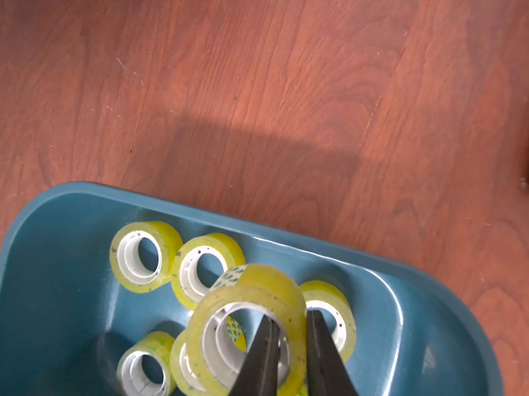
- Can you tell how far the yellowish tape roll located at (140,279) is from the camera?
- Measured from the camera, the yellowish tape roll located at (140,279) is 16.4 cm away.
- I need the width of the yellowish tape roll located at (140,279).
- The true width of the yellowish tape roll located at (140,279) is 4.8 cm.
